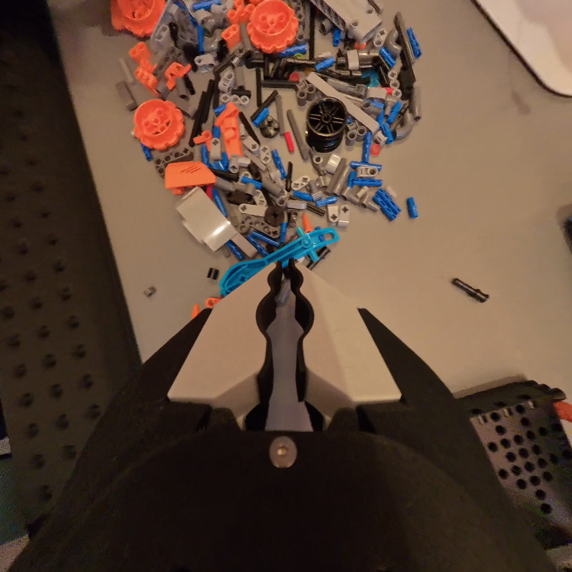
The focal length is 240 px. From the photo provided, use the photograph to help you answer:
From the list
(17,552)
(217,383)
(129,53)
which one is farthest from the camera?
(17,552)

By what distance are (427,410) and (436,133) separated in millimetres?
215

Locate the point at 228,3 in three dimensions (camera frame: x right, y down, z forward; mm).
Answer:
(-48, -234, 198)

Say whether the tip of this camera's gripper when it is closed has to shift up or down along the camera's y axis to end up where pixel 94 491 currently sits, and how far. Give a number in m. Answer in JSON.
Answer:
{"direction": "down", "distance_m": 0.055}

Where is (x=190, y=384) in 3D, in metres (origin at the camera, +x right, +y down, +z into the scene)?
(-0.026, 0.027, 0.066)

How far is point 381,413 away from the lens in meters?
0.060

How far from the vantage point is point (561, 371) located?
171 millimetres

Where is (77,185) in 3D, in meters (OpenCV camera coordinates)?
(-0.164, -0.079, 0.188)

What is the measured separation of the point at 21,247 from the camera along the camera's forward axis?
0.179m

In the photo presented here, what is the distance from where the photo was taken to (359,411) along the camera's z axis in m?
0.062

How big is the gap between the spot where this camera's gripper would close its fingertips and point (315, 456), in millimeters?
115

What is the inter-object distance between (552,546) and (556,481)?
0.036 meters

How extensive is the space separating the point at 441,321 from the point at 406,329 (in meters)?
0.027

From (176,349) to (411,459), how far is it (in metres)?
0.068

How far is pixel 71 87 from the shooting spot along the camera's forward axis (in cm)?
20.8

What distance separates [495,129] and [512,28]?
0.080 meters

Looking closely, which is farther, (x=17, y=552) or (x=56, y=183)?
(x=17, y=552)

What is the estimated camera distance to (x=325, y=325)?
0.285 feet

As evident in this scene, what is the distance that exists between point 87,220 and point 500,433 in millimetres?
323

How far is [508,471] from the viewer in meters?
0.146

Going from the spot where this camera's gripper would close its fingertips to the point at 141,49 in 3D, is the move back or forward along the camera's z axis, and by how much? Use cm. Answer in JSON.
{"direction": "forward", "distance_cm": 4.7}

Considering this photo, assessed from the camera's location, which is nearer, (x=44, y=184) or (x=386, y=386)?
(x=386, y=386)

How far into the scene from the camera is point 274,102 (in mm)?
199

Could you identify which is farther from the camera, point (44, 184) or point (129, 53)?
point (129, 53)

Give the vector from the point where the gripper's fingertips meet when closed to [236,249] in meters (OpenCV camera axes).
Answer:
(-0.039, -0.014, 0.035)

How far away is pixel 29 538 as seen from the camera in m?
0.163

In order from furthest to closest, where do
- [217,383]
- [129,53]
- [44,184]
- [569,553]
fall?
[129,53], [44,184], [569,553], [217,383]
